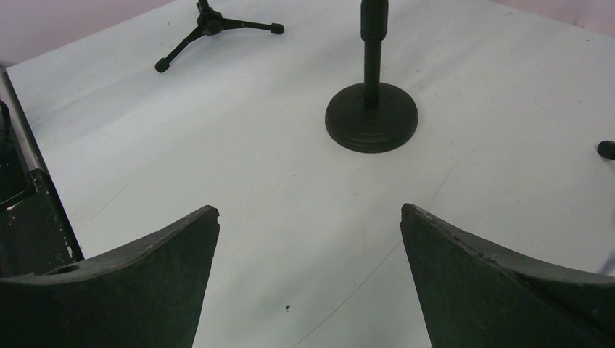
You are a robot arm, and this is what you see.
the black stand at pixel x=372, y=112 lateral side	Right
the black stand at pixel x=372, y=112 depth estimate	36.6cm
